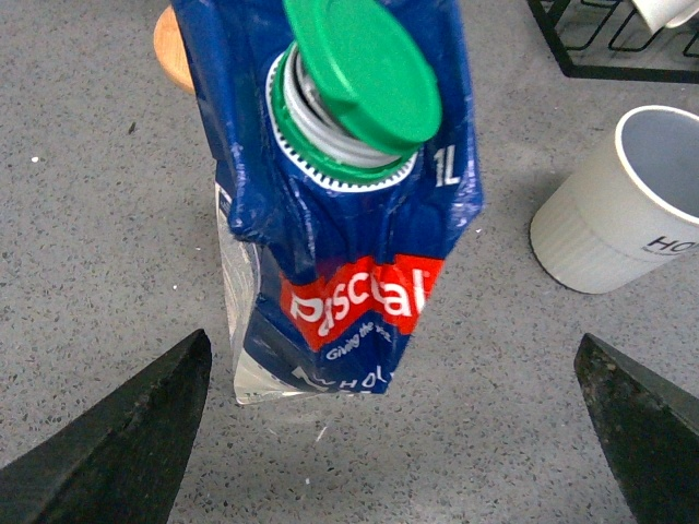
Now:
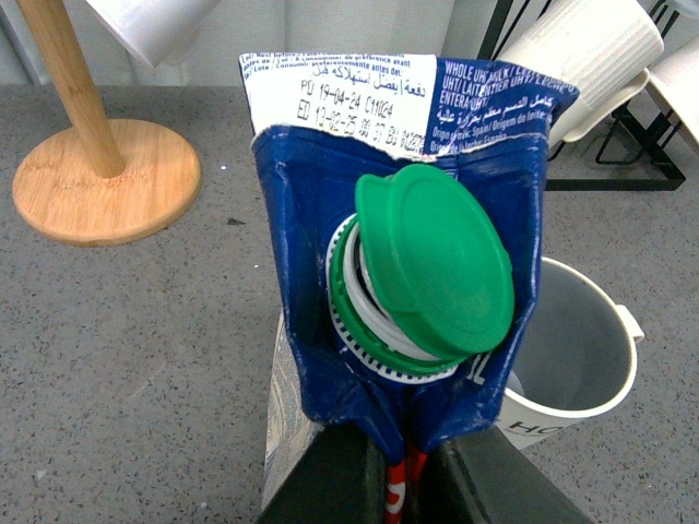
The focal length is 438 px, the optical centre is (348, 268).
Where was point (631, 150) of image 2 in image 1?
out of view
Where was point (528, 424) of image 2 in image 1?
[668, 238]
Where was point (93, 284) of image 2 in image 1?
hidden
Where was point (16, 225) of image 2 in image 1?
[165, 85]
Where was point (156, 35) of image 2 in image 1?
out of view
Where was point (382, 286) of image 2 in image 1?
moved
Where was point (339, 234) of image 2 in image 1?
moved
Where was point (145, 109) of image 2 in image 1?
out of view
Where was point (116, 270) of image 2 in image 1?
hidden
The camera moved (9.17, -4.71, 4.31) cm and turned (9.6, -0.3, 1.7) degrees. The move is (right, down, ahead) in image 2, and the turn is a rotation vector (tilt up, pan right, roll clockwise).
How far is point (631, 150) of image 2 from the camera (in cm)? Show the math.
In image 1: out of view, so can't triangulate
Depth by eye ≈ 46.4 cm
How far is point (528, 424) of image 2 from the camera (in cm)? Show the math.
In image 1: (668, 238)
Lens distortion: small
Without the rotation = (668, 238) rotated by (-9.6, 0.3, -1.7) degrees = (672, 302)
Parallax in x = 672 - 528 = 144 px
Pixels from centre = 672 - 348 = 324 px
Depth = (focal length * move right - pixels from centre * move ahead) / parallax = (438 * 9.17 - 324 * 4.31) / 144 = (4016.46 - 1396.44) / 144 = 2620.02 / 144 = 18.2 cm
